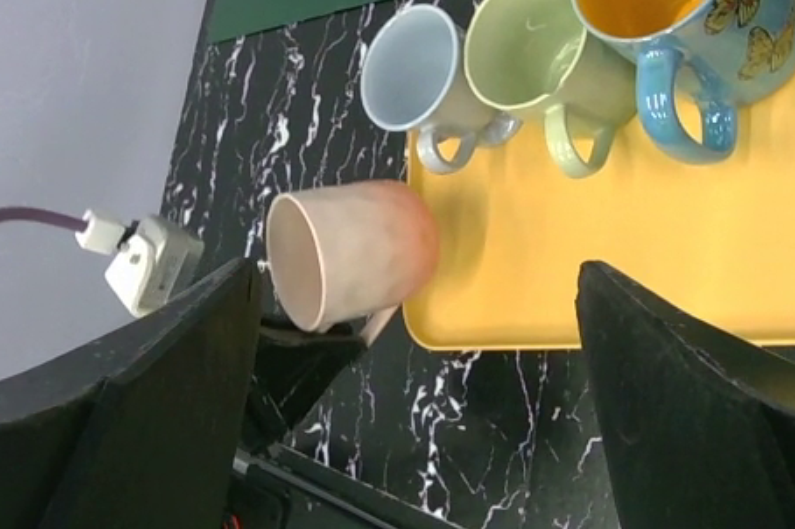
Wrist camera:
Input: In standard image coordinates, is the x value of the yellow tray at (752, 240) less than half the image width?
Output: no
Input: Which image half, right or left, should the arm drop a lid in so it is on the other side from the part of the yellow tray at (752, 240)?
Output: left
